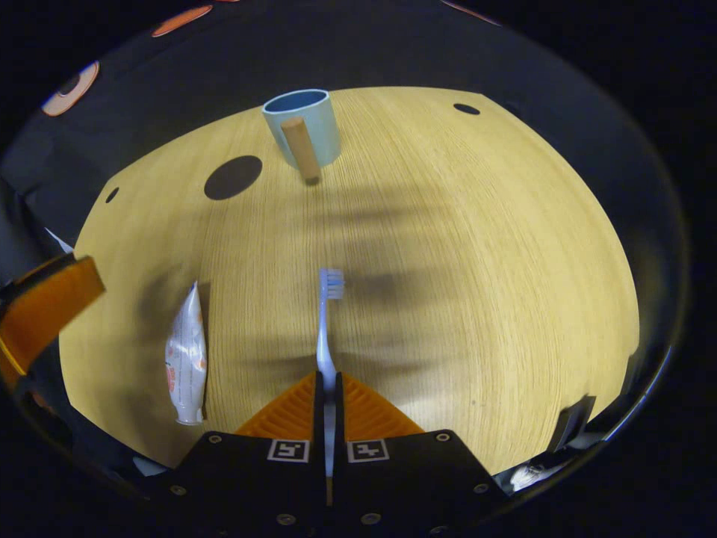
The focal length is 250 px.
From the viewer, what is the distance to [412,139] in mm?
281

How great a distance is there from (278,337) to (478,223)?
0.23m

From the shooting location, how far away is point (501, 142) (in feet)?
0.91

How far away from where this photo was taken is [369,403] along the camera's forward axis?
104mm

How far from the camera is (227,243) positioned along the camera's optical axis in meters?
0.23

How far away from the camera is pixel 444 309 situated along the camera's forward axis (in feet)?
0.62

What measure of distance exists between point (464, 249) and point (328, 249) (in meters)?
0.13

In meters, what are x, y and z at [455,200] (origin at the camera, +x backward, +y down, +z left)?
(-0.234, -0.083, -0.106)

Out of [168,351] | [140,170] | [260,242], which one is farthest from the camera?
[140,170]

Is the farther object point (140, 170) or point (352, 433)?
point (140, 170)

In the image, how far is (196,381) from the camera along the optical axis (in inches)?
5.86

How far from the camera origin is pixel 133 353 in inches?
7.19

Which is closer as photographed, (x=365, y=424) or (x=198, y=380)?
(x=365, y=424)

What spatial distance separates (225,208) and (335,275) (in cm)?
19.1

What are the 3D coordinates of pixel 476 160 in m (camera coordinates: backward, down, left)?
(-0.260, -0.162, -0.162)

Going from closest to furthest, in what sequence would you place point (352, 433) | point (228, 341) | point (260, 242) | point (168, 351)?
1. point (352, 433)
2. point (168, 351)
3. point (228, 341)
4. point (260, 242)

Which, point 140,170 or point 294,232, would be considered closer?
point 294,232

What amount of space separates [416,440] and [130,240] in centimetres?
45.9

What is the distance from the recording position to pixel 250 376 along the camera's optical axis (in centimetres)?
17.4

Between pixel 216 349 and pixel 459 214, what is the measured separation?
0.929 feet

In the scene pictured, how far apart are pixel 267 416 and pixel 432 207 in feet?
0.79

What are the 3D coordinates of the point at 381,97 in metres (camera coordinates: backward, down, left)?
(-0.342, -0.368, -0.059)

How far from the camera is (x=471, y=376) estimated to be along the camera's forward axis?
0.538 feet
